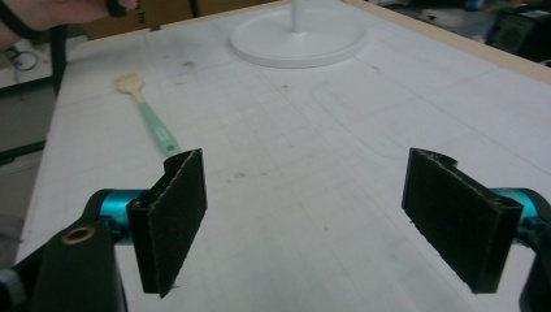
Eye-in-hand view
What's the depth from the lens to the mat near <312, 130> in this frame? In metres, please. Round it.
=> 0.27
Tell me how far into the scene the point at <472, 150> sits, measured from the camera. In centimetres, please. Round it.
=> 24
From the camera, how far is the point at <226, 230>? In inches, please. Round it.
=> 8
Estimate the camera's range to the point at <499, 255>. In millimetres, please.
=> 65
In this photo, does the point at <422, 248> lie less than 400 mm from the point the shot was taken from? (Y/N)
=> Y.
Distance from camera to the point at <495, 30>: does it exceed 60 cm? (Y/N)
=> Y.
